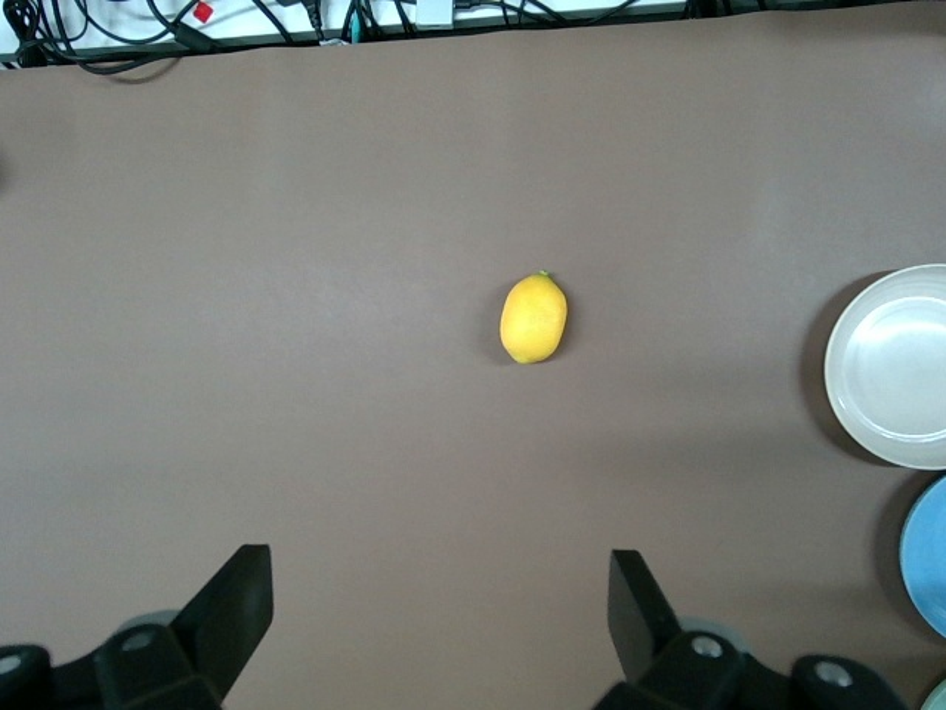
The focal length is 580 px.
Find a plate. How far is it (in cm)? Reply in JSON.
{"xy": [884, 358], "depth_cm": 56.0}
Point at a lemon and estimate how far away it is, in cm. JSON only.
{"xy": [537, 309], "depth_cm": 54.2}
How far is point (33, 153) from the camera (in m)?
0.64
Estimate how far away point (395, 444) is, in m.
0.62
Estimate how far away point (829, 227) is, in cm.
57.0
